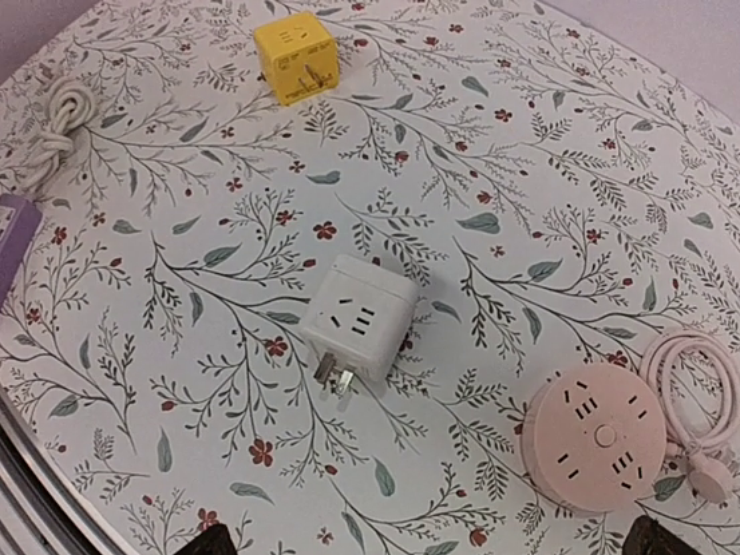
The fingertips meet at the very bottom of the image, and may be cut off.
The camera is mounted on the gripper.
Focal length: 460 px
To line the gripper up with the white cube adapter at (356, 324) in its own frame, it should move 39 mm left and 24 mm down.
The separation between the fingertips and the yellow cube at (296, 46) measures 383 mm.
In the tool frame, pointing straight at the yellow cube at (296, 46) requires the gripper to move up.
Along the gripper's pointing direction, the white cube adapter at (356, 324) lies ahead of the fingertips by 171 mm.
